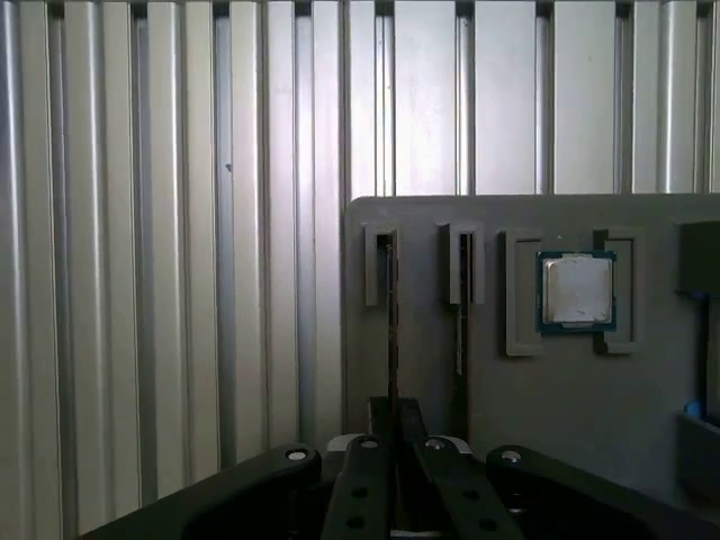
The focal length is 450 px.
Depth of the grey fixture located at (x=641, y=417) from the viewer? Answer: It's about 21.5 centimeters away.
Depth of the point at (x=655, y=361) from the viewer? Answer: It's about 21.4 centimeters away.
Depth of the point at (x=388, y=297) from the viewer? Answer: It's about 19.7 centimeters away.
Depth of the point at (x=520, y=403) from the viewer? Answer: It's about 21.4 centimeters away.
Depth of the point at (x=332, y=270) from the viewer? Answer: It's about 21.7 centimeters away.
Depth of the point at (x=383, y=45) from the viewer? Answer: It's about 21.7 centimeters away.
